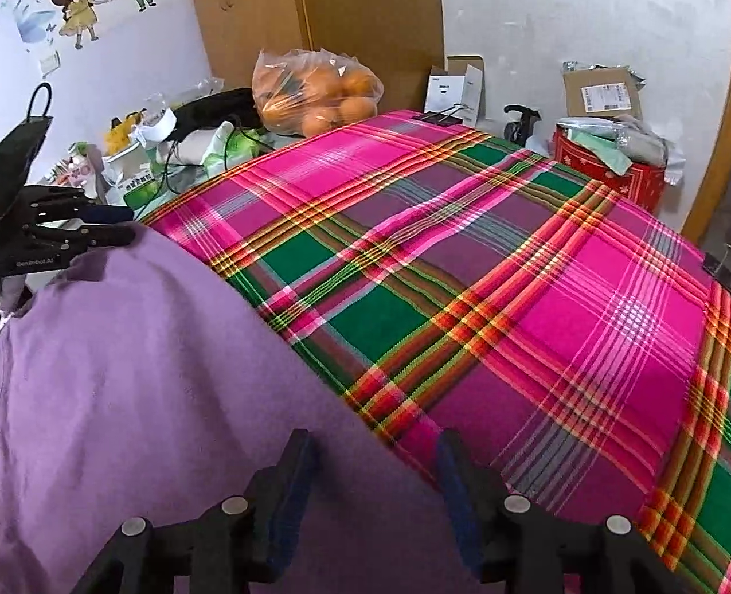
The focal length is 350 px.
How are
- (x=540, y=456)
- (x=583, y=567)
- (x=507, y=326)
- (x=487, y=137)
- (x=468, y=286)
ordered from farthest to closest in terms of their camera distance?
1. (x=487, y=137)
2. (x=468, y=286)
3. (x=507, y=326)
4. (x=540, y=456)
5. (x=583, y=567)

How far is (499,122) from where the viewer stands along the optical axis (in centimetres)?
105.0

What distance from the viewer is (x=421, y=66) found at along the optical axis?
3.403 ft

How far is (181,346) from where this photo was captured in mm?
162

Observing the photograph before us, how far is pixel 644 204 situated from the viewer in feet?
2.091

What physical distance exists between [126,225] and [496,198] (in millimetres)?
306

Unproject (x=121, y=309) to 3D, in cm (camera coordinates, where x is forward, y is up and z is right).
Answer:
(19.5, -0.3, -16.4)

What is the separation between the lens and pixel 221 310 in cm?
17.6

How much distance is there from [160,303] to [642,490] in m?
0.263

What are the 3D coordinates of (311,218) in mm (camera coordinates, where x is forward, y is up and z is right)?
(238, 55, -37)

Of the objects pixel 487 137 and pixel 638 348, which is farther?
pixel 487 137

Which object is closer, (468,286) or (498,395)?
(498,395)

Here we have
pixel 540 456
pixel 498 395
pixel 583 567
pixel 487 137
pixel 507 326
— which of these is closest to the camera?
pixel 583 567

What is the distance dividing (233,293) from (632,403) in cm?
20.6

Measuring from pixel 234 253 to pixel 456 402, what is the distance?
16.9 cm

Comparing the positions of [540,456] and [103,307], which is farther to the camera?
[103,307]

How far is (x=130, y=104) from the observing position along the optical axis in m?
1.094

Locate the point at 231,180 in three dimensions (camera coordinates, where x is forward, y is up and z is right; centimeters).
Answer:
(31.1, 11.6, -12.9)

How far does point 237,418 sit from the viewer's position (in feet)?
0.440

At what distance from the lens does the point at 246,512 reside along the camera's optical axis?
6.9 centimetres

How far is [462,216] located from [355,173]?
0.105m

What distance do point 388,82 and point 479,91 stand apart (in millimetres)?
308

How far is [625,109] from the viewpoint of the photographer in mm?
591
